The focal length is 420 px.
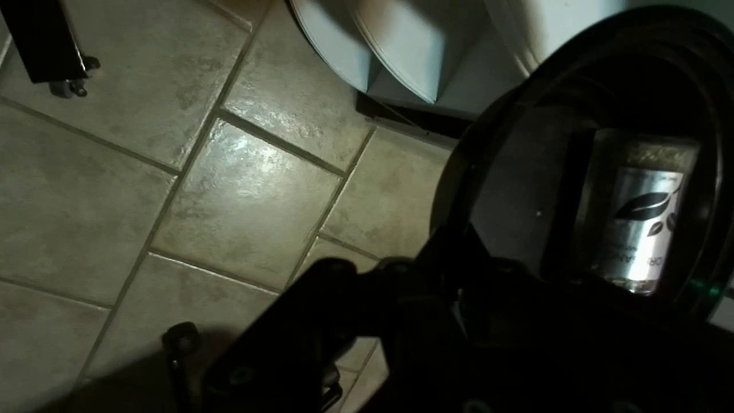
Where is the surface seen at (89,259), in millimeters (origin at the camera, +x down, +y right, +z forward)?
(98, -534, 802)

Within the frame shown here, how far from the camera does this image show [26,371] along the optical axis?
2.690 feet

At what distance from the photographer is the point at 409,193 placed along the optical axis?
3.317 ft

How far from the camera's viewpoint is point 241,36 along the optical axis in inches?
30.74

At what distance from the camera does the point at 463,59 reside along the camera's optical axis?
0.579m

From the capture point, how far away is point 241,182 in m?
0.864

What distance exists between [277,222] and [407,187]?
314 mm

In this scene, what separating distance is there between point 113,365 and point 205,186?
1.399ft

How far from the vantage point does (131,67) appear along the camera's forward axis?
2.402 feet

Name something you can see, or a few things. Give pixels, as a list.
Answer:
- black bowl (515, 184)
- silver label (636, 218)

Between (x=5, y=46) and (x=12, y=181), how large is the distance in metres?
0.220

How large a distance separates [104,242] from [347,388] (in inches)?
27.37

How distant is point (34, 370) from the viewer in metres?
0.825

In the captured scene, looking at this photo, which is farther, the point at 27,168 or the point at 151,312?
the point at 151,312

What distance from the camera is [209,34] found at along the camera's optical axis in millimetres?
761

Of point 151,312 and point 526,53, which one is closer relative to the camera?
point 526,53

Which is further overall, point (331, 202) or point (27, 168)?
point (331, 202)

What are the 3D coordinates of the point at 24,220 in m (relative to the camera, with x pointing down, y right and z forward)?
(0.022, -0.609, 0.743)
